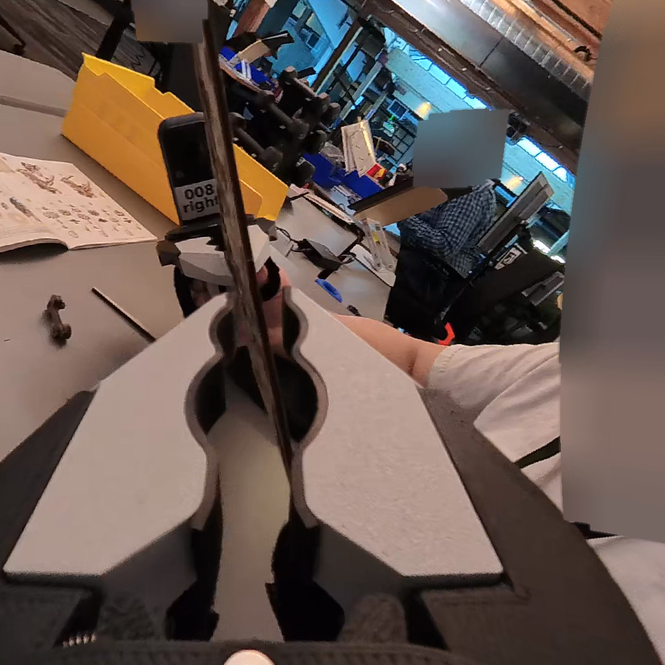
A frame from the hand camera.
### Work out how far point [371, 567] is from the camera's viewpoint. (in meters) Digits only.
0.066

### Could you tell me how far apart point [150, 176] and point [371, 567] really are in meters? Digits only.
0.646

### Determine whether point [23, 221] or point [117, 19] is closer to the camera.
point [23, 221]

